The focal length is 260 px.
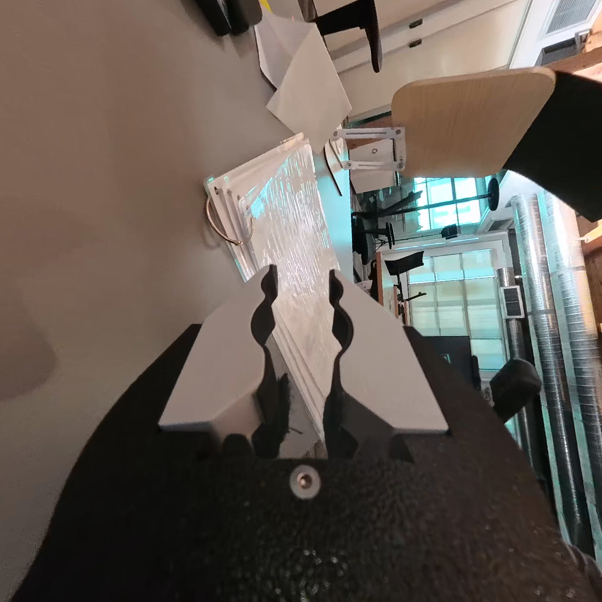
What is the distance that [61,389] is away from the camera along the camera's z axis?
0.119m

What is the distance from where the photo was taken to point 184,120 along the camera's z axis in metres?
0.197

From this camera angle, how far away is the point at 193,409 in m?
0.067

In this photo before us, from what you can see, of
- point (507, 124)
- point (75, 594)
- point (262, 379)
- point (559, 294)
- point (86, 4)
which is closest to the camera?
point (75, 594)

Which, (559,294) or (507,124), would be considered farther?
(559,294)

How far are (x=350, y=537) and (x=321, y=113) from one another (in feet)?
1.682

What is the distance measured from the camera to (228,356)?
0.266ft

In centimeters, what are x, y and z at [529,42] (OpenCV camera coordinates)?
(302.6, -343.6, 347.9)

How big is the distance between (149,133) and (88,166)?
0.175ft

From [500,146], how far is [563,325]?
15.708 ft

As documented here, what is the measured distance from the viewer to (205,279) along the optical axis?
0.206 meters

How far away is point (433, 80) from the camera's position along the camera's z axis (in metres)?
0.421

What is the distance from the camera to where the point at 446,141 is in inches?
21.68

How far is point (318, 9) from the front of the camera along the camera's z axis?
121.49 inches

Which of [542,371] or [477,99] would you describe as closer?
[477,99]

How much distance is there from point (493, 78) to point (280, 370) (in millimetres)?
525

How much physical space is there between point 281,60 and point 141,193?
0.935 ft

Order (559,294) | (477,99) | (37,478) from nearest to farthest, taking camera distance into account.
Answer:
(37,478)
(477,99)
(559,294)

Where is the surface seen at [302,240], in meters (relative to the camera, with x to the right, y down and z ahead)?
(0.002, -0.092, 0.402)

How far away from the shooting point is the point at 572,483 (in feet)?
12.369

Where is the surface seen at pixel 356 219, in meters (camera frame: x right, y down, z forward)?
(0.540, -0.794, 2.578)

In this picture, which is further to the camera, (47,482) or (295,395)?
(295,395)

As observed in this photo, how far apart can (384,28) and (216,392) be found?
494.7 centimetres
